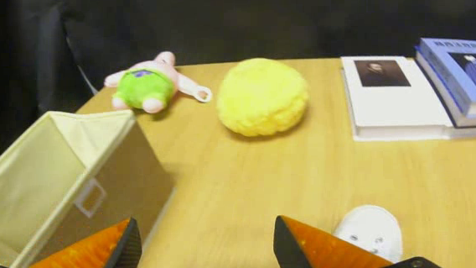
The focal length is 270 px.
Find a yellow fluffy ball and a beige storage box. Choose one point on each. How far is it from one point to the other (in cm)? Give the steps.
Yellow fluffy ball: at (261, 98), depth ≈ 40.3 cm
Beige storage box: at (72, 202), depth ≈ 21.7 cm
Offset across the image ≈ 23.5 cm
Depth offset = 40.3 − 21.7 = 18.6 cm
Total distance = √(offset across the image² + depth offset²) = √(23.5² + 18.6²) = 30.0 cm
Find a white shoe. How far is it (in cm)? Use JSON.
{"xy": [369, 228], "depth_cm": 22.4}
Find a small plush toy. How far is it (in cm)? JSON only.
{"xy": [150, 81], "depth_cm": 57.6}
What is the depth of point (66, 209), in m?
0.210
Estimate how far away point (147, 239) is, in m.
0.335
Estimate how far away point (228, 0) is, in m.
0.738
